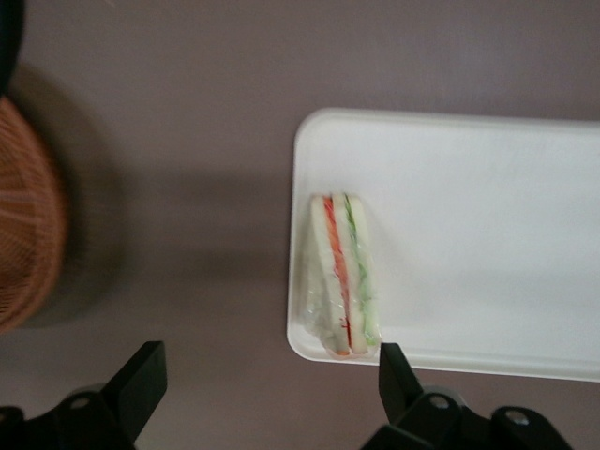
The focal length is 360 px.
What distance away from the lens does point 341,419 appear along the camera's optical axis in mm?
440

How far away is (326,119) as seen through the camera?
338 millimetres

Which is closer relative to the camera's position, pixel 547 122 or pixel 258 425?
pixel 547 122

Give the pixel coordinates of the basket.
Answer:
(23, 246)

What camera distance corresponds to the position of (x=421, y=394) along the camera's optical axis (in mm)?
109

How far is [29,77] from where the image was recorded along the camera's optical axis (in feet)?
1.127

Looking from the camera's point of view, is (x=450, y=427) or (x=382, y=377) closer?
(x=450, y=427)

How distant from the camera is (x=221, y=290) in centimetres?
39.8

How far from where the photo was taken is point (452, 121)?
1.093ft

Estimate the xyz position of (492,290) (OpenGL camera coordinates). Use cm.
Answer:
(19.9, -6.3, -37.9)

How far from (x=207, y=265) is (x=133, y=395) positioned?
0.905 ft

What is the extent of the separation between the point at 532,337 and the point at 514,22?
12.33 inches

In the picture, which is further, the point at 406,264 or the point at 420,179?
the point at 406,264

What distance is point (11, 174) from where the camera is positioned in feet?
1.162

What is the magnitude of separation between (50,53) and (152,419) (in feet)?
1.390

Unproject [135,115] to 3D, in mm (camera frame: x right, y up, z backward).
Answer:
(-161, 110, -349)

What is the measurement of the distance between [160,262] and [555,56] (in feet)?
1.389

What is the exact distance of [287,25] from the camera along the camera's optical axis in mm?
319
